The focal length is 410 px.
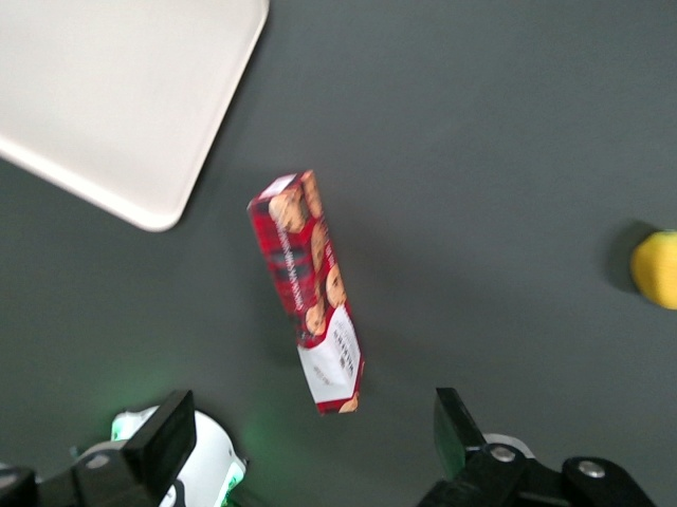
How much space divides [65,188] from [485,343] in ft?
1.59

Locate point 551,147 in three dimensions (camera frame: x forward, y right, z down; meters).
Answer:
(0.384, 0.198, -0.105)

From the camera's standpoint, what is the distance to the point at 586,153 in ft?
1.26

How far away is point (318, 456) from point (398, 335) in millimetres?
220

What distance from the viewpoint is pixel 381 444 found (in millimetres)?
538

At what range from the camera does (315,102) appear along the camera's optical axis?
380 millimetres

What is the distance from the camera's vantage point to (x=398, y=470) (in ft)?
1.82

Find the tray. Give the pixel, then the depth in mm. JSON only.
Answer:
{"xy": [117, 95], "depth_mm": 385}

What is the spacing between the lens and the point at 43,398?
540mm

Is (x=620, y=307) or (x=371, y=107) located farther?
(x=620, y=307)

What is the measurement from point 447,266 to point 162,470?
360 mm

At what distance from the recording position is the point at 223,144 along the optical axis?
39.9 cm

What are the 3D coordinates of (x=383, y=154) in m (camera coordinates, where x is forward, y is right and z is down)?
(0.395, 0.040, -0.100)

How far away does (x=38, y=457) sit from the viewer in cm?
58.5

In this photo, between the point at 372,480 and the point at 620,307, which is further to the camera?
the point at 372,480

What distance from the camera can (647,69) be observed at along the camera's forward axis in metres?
0.35

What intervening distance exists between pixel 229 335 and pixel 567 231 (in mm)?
388
